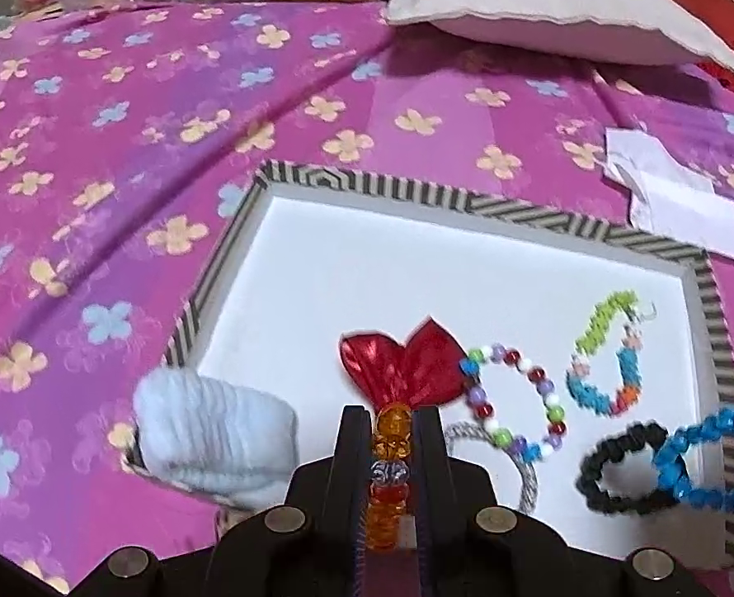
Is point (x=668, y=390) less than 5 inches out from the lens? -> No
i need the depth for point (x=685, y=339) -> Roughly 12.1 inches
Please tell me the depth of point (x=379, y=212) as seen from the camera. -> Roughly 14.3 inches
ok so point (x=6, y=371) and point (x=458, y=110), which one is further away from the camera in this shot -> Point (x=458, y=110)
What's the depth of point (x=98, y=2) in this frame? -> Roughly 23.8 inches
Estimate the camera's range to point (x=458, y=238). -> Roughly 13.9 inches
Next, the distance between point (x=685, y=339) and point (x=98, y=2). -> Roughly 33.8 inches
